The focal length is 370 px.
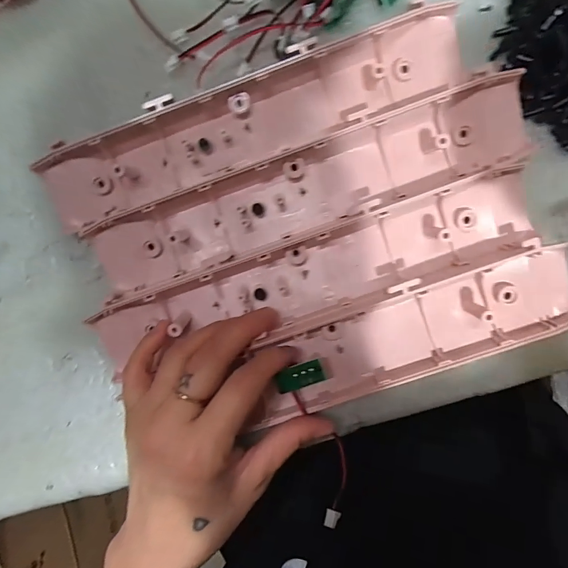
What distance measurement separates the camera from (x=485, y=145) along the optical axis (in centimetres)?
23.2

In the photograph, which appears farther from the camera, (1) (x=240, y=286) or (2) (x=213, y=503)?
(1) (x=240, y=286)

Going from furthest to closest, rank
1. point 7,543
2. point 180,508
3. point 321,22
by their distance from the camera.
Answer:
1. point 7,543
2. point 321,22
3. point 180,508

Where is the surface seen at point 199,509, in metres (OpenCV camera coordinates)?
(-0.041, 0.109, 0.182)

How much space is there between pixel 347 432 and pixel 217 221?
16.0 cm

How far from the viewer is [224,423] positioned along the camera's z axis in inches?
7.13

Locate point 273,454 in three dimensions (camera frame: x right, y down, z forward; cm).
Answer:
(-0.6, 9.6, 21.1)

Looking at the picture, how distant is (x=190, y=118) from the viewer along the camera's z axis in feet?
0.800

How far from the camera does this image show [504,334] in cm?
22.6

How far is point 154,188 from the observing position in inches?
10.18

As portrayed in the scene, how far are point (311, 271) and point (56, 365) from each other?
186mm

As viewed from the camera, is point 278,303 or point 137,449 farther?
point 278,303

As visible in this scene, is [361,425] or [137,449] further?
[361,425]

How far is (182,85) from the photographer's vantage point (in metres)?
0.256

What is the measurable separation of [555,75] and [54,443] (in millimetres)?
396

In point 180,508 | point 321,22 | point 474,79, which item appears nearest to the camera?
point 180,508

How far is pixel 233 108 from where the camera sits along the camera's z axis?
0.242 m

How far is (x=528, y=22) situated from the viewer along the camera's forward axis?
0.227 metres

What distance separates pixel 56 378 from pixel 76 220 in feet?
0.358

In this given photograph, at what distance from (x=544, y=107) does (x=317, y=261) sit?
16.6 cm

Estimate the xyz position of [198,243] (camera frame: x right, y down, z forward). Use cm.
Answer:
(-5.6, -2.7, 24.8)

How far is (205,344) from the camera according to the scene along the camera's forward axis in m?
0.207

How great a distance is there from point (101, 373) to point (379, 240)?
0.202 meters
